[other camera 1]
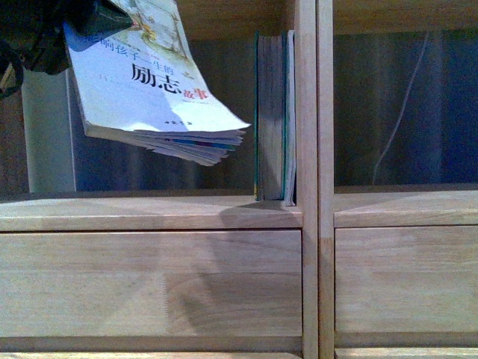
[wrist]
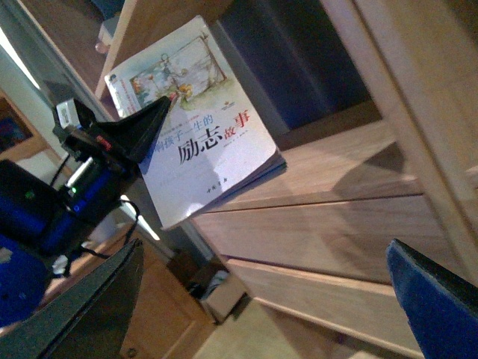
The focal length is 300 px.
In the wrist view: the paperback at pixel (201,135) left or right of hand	left
